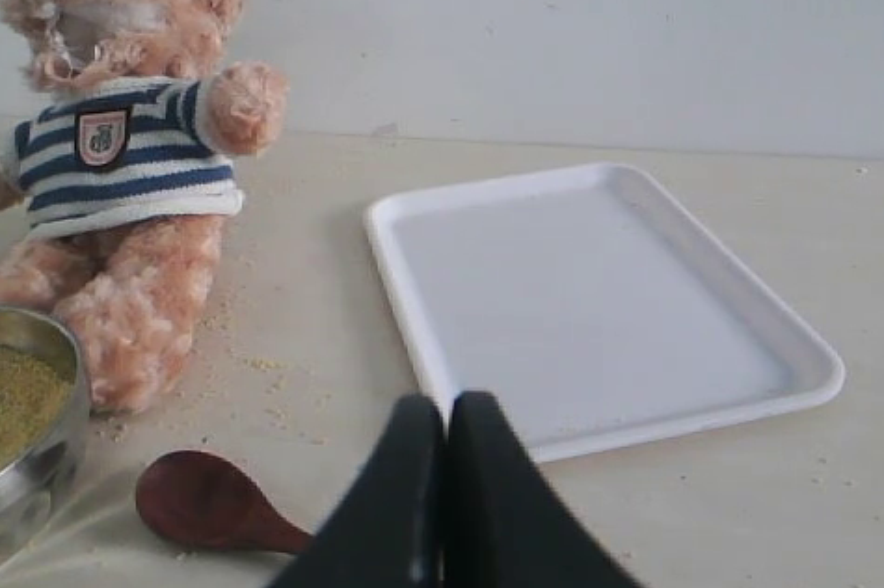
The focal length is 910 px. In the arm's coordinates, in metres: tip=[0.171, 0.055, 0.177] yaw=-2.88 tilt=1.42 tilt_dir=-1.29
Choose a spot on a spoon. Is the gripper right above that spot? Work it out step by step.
Spoon: at (200, 503)
Spot straight below the gripper: below the image
Offset right in the image ≈ -0.111 m
Offset up in the image ≈ 0.180 m
Image right, in the arm's axes = (cos(yaw), sin(yaw)) = (cos(-2.88), sin(-2.88)) = (-0.966, -0.259)
Image up, in the arm's axes = (-sin(yaw), cos(yaw)) = (0.259, -0.966)
Move = offset right × image right + offset up × image up = -0.111 × (-0.966, -0.259) + 0.180 × (0.259, -0.966) = (0.154, -0.145) m
Goal = tip + move = (0.171, 0.055) + (0.154, -0.145) = (0.325, -0.090) m
Length of the move = √(0.154² + (-0.145)²) = 0.212 m
Lined up (within 0.02 m)? 0.212 ≥ 0.02, so no
